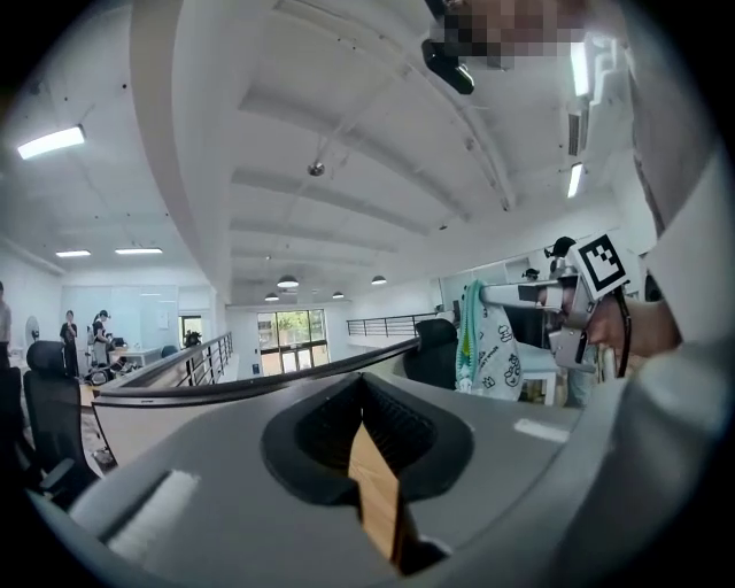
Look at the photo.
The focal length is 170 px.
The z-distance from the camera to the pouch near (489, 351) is 0.20 m.
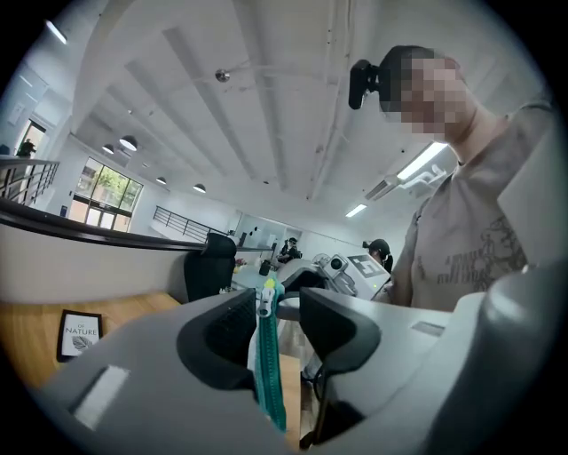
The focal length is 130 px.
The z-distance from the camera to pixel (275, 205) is 5.74 m.
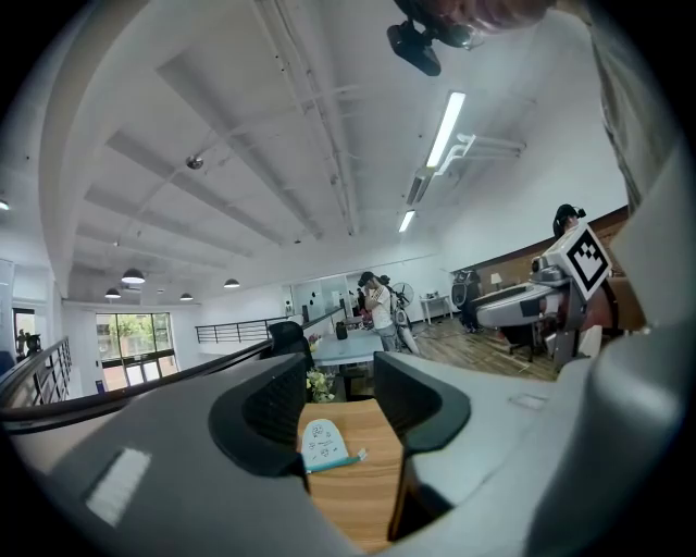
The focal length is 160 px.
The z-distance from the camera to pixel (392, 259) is 5.29 m.
